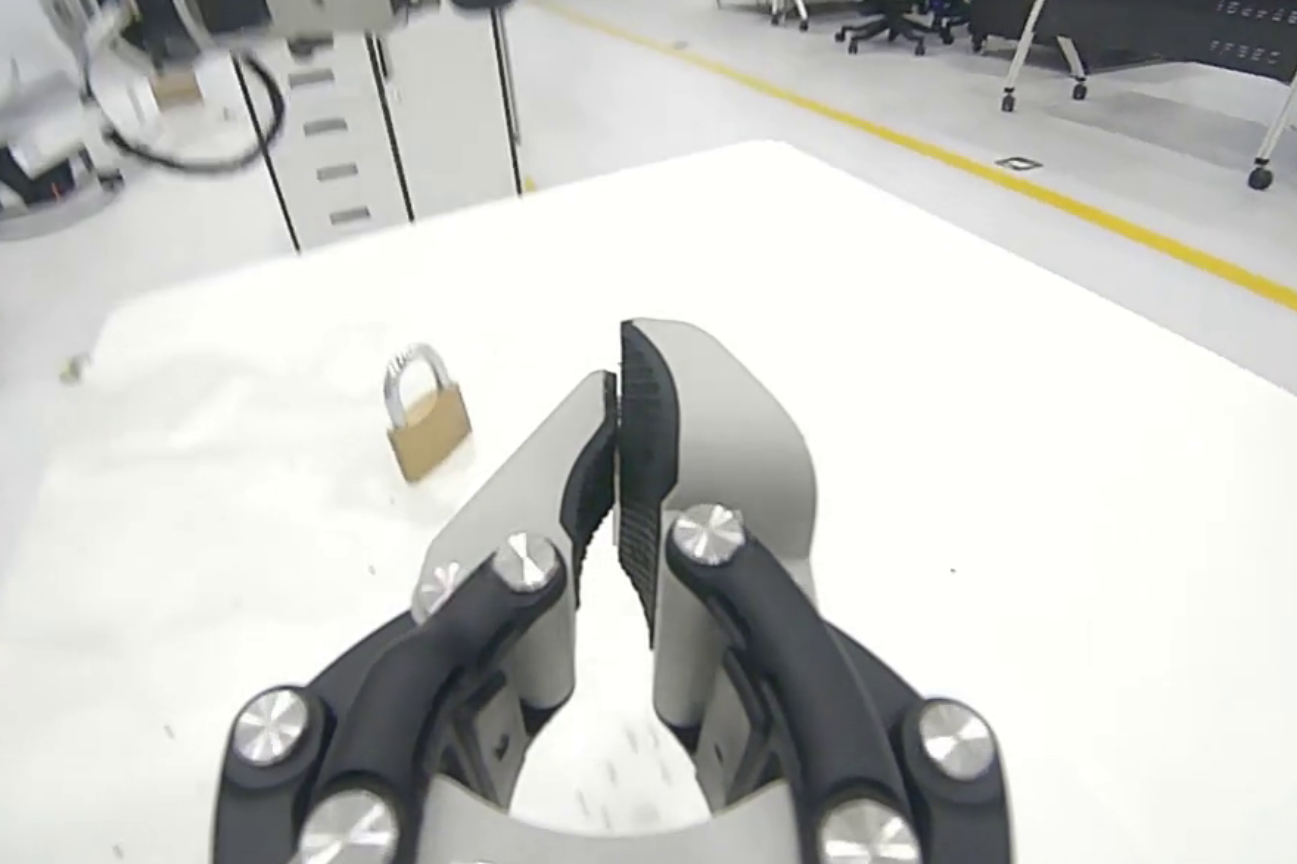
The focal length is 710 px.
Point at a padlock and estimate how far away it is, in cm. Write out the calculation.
Location: (426, 428)
Opposite edges: (391, 422), (461, 395)
Size in pixels = √((461 − 391)² + (422 − 395)²) = 75 px
Actual size ≈ 3.9 cm
Distance = focal length × actual size ÷ size in pixels = 710 × 3.9 ÷ 75 = 36.9 cm
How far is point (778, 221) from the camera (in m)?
0.543
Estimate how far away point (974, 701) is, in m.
0.223
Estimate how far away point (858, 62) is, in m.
3.826
